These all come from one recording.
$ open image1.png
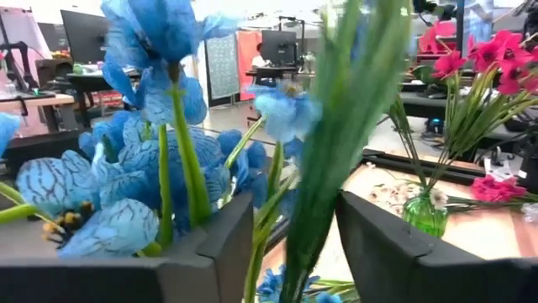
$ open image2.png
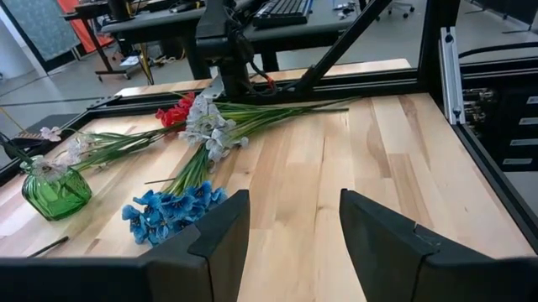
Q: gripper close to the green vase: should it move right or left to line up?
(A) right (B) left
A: (B) left
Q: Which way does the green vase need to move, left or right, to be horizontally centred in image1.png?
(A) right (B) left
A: (B) left
